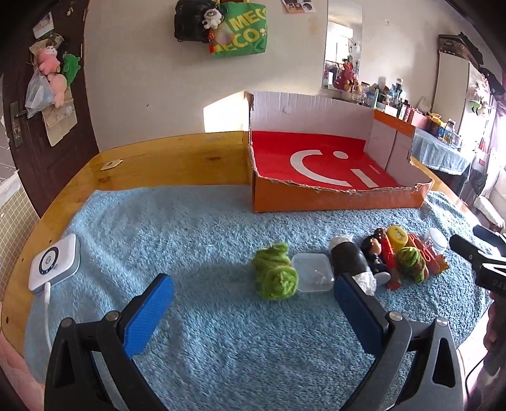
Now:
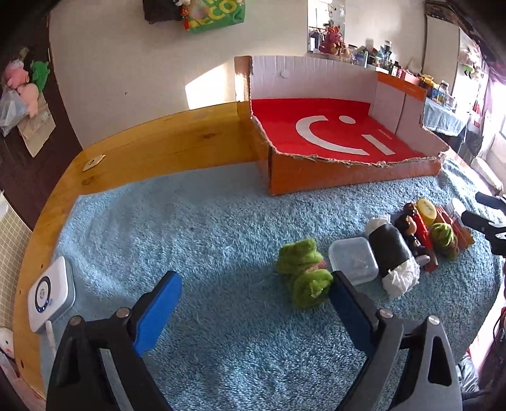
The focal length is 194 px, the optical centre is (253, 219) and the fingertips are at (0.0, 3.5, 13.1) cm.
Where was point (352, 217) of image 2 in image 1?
[321, 236]
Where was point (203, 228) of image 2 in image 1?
[195, 230]
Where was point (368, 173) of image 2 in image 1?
[342, 201]
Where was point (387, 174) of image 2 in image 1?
[364, 204]
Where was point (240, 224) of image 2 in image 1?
[224, 230]
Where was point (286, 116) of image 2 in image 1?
[284, 149]
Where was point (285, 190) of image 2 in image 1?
[266, 209]
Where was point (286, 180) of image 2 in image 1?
[267, 200]
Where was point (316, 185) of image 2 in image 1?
[294, 207]
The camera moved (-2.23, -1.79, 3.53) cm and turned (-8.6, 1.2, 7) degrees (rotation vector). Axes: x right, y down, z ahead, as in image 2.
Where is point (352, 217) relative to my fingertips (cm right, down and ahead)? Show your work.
Match in image 1: (321, 236)
Lens distortion: too large to triangulate
Estimated depth ~ 15.6 cm
Right of the camera ~ 8.8 cm
Down from the camera ~ -0.1 cm
Offset = (right, down, depth) - fingertips = (8.8, -0.1, 15.6) - (0.0, 3.5, 13.1) = (8.8, -3.6, 2.5) cm
Between the fingers? no
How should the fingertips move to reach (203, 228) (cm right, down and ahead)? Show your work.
Match in image 1: (195, 230)
Lens distortion: small
Without the rotation = (195, 230) rotated by (8.6, -1.2, -7) degrees = (191, 208)
Parallax in y = 208 - 228 = -20 px
Pixels from centre = 208 - 219 = -11 px
Depth = (focal length * move down - pixels from centre * move ahead) / parallax = (194 * (-1.79) - (-11) * 3.53) / (-20) = (-347.26 - (-38.83)) / (-20) = -308.43 / (-20) = 15.4 cm
Right of the camera = (x - centre x) * depth / focal length = (203 - 253) * 15.4 / 194 = -4.0 cm
Down from the camera = (y - centre y) * depth / focal length = (228 - 219) * 15.4 / 194 = 0.7 cm
Offset = (right, down, depth) - fingertips = (-4.0, 0.7, 15.4) - (0.0, 3.5, 13.1) = (-4.0, -2.8, 2.3) cm
Between the fingers? no
